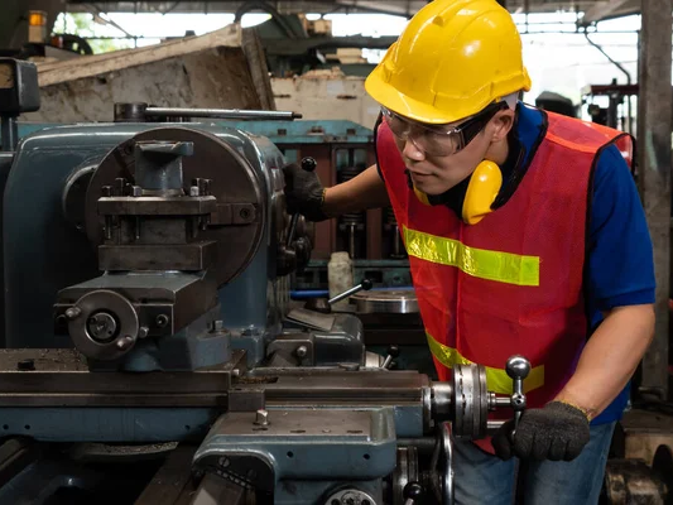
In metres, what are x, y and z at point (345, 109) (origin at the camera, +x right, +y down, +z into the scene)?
(0.04, -0.71, 4.10)

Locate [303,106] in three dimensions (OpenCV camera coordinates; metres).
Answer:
(-0.17, -0.74, 4.21)

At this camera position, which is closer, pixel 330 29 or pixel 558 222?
pixel 558 222

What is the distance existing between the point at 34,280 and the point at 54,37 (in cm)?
318

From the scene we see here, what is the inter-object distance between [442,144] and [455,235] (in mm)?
253

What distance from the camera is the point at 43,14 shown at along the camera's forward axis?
4.24 metres

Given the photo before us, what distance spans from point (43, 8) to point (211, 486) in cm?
468

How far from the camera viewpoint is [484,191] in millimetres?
1345

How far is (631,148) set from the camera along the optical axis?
1.50 meters

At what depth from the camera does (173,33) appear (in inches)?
458

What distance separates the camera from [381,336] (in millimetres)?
2524

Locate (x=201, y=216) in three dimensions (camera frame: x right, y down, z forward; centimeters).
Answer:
(-19, -5, 116)

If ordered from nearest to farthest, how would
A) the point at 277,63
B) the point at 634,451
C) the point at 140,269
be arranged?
the point at 140,269, the point at 634,451, the point at 277,63

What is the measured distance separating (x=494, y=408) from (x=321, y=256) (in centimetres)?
181

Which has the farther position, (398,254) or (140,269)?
(398,254)

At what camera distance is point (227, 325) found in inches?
55.1

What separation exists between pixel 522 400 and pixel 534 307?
0.34 m

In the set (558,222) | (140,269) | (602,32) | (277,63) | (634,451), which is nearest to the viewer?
(140,269)

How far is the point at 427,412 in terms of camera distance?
3.66ft

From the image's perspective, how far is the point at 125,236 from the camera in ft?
3.68

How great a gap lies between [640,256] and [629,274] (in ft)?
0.11

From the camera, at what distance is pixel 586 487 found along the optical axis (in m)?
1.50

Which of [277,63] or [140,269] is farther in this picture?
[277,63]
